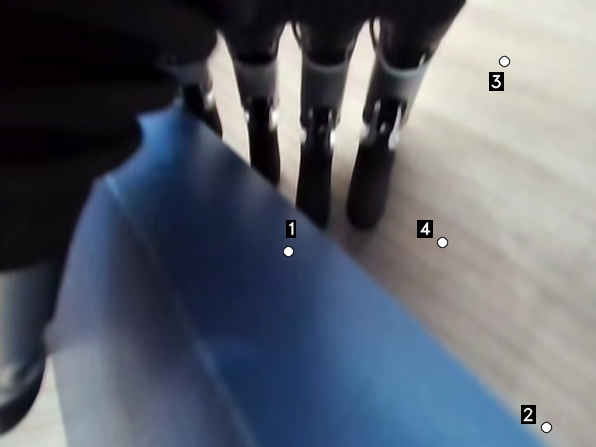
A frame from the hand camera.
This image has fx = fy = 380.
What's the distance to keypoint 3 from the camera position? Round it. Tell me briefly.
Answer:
Keypoint 3 sits about 18 centimetres away.
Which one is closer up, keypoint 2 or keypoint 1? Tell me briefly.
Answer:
The closer one is keypoint 1.
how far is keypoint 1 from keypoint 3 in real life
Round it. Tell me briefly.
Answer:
I get 15 centimetres.
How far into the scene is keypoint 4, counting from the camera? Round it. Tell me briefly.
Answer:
About 15 centimetres.
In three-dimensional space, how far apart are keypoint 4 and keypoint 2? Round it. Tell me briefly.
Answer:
Approximately 6 centimetres.
